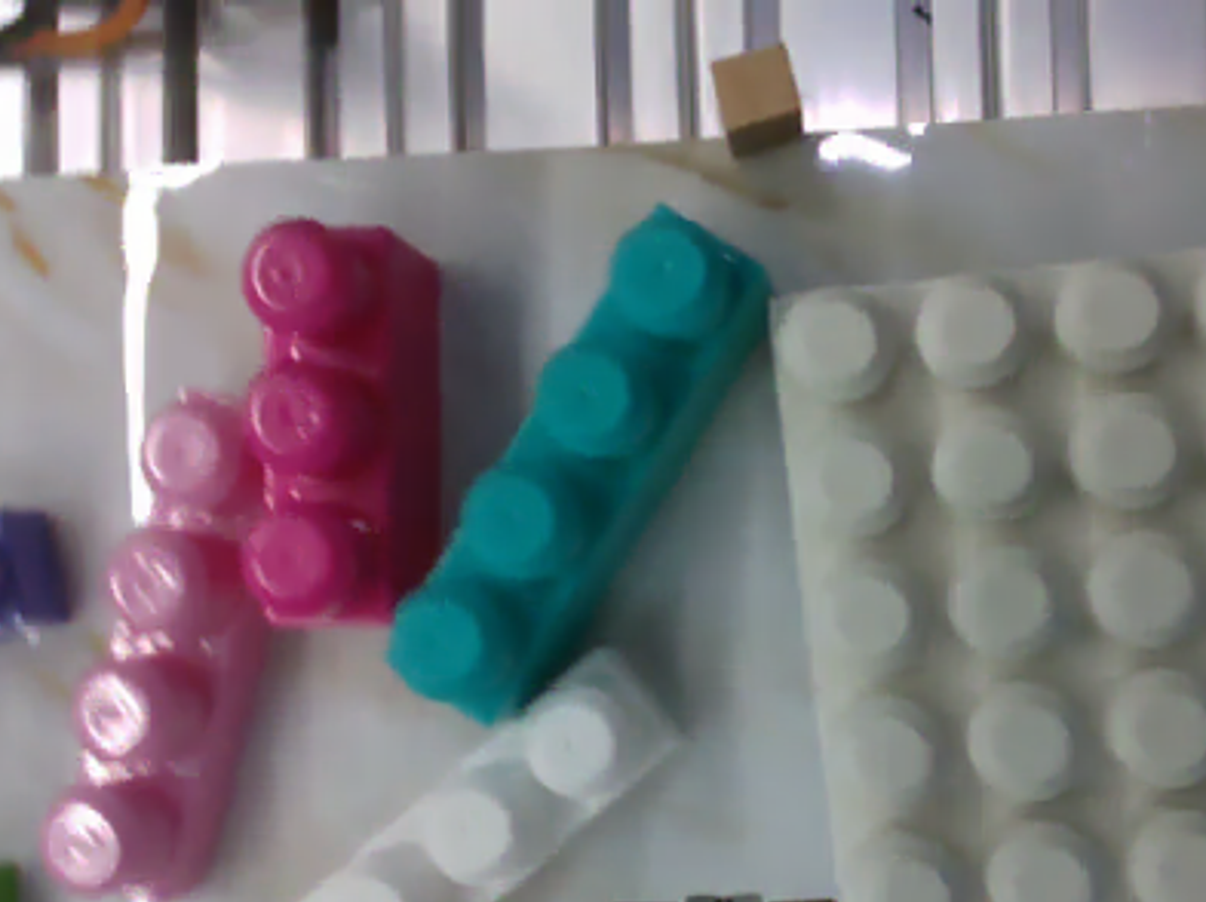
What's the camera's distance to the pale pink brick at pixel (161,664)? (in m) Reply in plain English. Measured from the camera, the pale pink brick at pixel (161,664) is 0.341 m away.
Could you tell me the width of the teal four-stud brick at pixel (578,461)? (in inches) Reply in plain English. The real-world width of the teal four-stud brick at pixel (578,461) is close to 1.6 in.
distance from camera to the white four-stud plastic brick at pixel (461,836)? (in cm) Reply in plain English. The depth of the white four-stud plastic brick at pixel (461,836) is 32.9 cm.
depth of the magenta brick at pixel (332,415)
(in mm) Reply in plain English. The camera is separated from the magenta brick at pixel (332,415) by 315 mm.
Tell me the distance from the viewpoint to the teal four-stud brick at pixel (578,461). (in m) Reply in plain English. In this image, the depth of the teal four-stud brick at pixel (578,461) is roughly 0.319 m.
